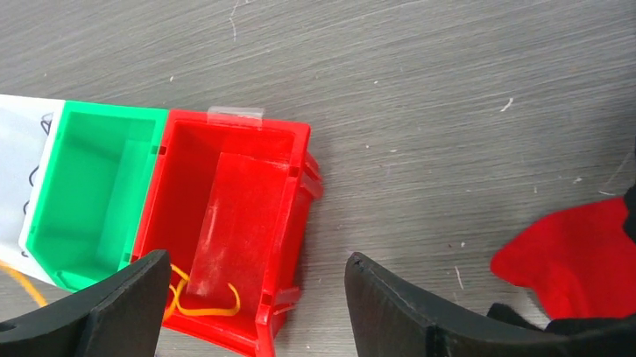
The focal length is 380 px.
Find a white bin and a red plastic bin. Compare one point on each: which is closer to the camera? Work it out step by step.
White bin: at (10, 139), depth ≈ 41.7 cm
Red plastic bin: at (235, 188), depth ≈ 35.7 cm
Depths: 35.7 < 41.7
Closer to the camera: red plastic bin
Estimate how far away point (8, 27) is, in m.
0.534
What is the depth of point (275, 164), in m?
0.345
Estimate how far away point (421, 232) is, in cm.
29.6
